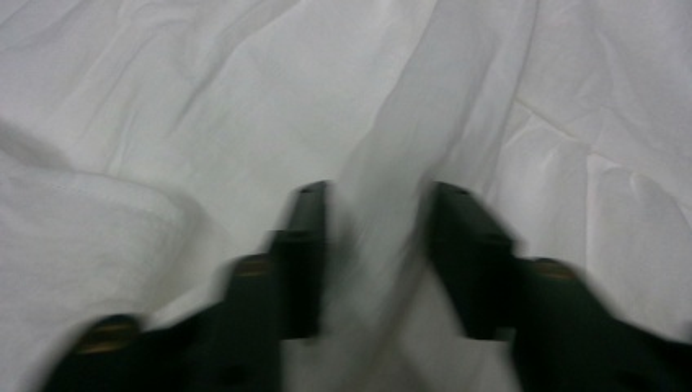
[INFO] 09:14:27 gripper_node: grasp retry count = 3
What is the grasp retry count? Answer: The grasp retry count is 3.
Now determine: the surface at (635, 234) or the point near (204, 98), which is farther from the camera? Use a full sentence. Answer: Of the pair the surface at (635, 234) and the point near (204, 98), the one farther out is the point near (204, 98).
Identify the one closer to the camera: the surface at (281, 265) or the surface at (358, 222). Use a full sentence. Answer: Depth-wise, of the surface at (281, 265) and the surface at (358, 222), the nearer is the surface at (281, 265).
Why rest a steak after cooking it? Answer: Resting helps the meat hold on to its juices when it is cut.
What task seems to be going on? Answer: The gripper seems to be handling or about to grasp the white fabric.
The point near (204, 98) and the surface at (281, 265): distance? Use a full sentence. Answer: In the real scene, the point near (204, 98) and the surface at (281, 265) are separated by 9.7 centimetres, point to point.
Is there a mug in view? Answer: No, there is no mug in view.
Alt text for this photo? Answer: Dark, blurry gripper fingers reach over rumpled white fabric.
